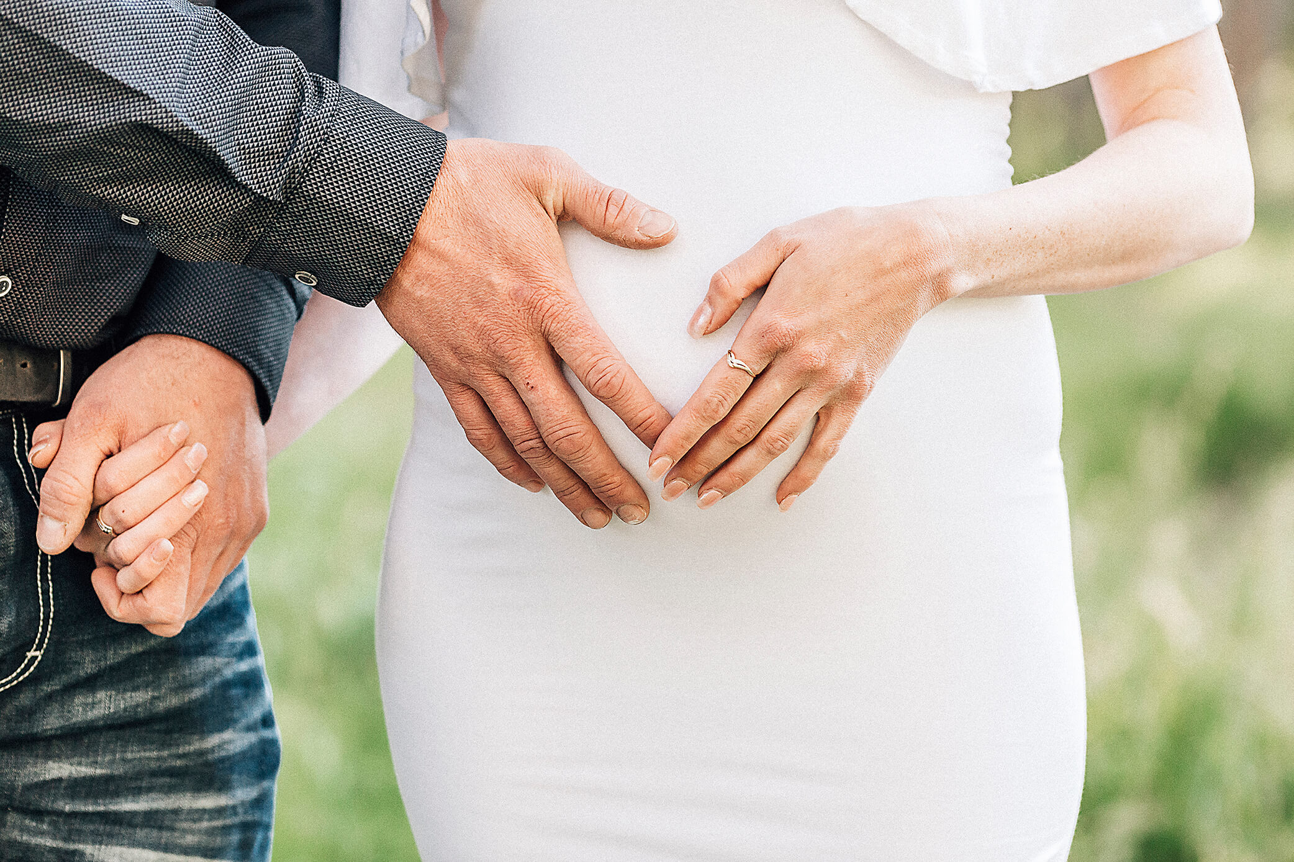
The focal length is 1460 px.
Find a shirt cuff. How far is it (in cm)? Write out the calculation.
Pixel: (355, 202)
Opposite edges: (305, 282), (407, 119)
Size in the image = sqrt((407 - 305)^2 + (282 - 119)^2) = 192 px
Physical size: about 9.5 cm
Depth = focal length * physical size / size in the image = 1460 * 9.5 / 192 = 72.2 cm
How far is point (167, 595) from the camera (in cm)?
80.0
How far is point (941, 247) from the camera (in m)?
0.736
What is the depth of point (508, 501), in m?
0.829
